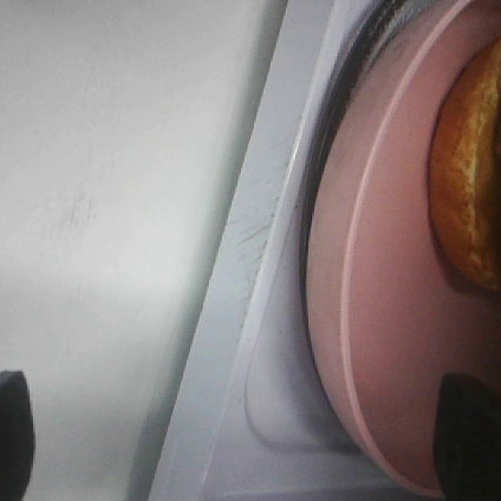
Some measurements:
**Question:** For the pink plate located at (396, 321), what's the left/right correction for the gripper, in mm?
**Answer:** Right: 68 millimetres.

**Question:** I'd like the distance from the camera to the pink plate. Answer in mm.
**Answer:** 243 millimetres.

